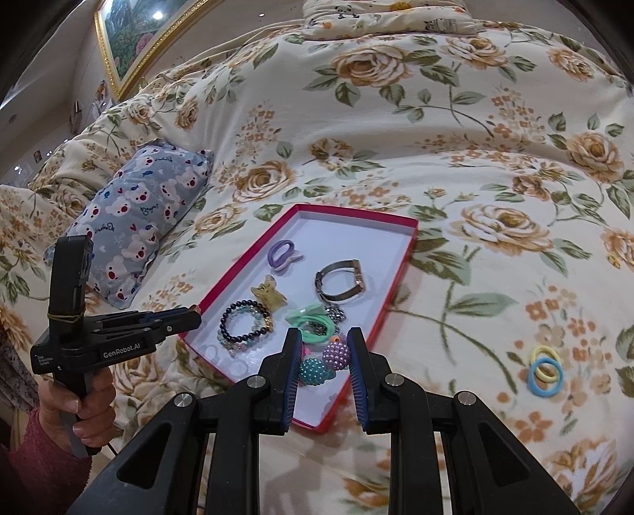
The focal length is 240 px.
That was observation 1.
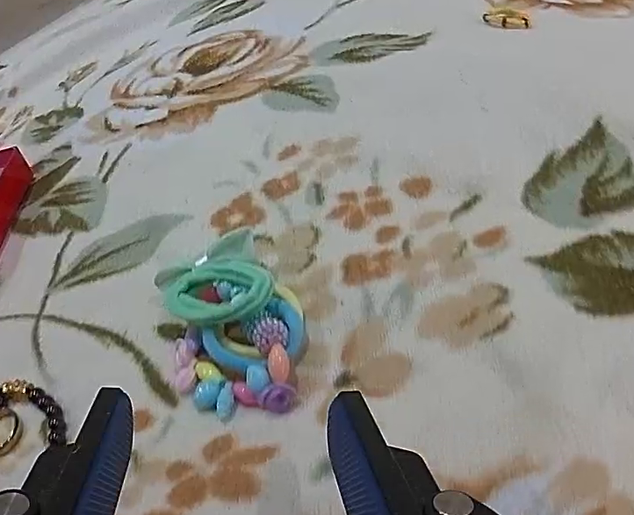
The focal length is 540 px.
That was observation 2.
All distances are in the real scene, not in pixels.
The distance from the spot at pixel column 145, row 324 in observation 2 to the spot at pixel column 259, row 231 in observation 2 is 65 mm.
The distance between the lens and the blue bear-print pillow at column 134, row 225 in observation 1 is 485 mm.
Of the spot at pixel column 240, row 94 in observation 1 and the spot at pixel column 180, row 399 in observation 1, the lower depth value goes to the spot at pixel column 180, row 399 in observation 1.
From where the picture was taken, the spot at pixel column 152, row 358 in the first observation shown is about 312 mm away.
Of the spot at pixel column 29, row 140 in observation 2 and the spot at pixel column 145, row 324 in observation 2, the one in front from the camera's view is the spot at pixel column 145, row 324 in observation 2.
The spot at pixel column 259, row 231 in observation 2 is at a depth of 241 mm.
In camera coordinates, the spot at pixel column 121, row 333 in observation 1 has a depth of 136 mm.
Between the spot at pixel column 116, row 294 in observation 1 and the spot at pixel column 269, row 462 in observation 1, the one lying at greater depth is the spot at pixel column 116, row 294 in observation 1.
